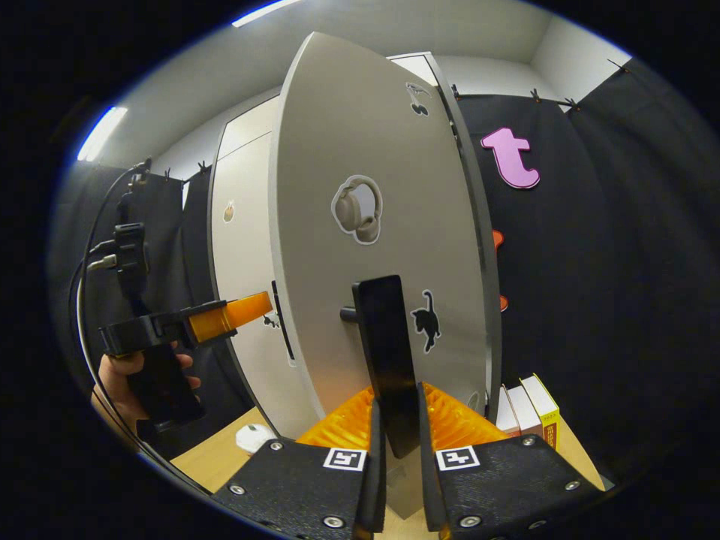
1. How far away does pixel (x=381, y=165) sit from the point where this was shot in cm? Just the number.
16
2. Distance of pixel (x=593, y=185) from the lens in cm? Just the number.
45
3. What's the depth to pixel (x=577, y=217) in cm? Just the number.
49
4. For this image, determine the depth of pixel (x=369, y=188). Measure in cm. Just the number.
16
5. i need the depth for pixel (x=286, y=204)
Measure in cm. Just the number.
13
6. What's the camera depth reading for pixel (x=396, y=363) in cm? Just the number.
13
